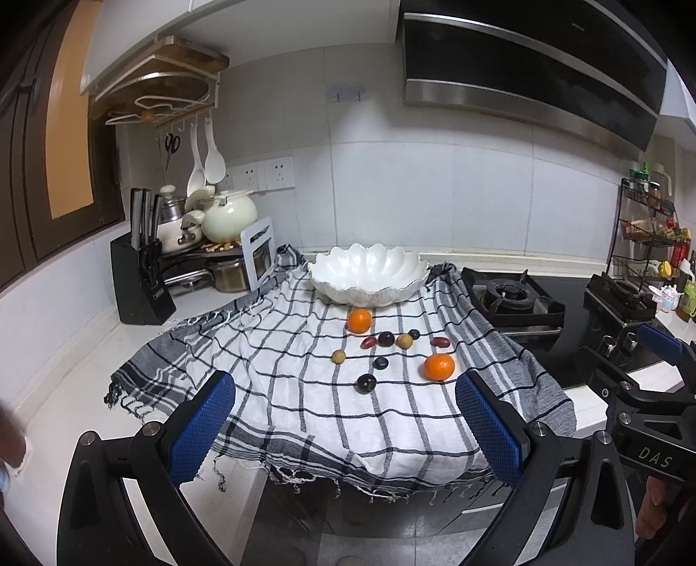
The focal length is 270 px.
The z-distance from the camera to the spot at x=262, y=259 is 71 cm.
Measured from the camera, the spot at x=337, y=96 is 56 cm away.
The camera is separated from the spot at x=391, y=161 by 64 cm.
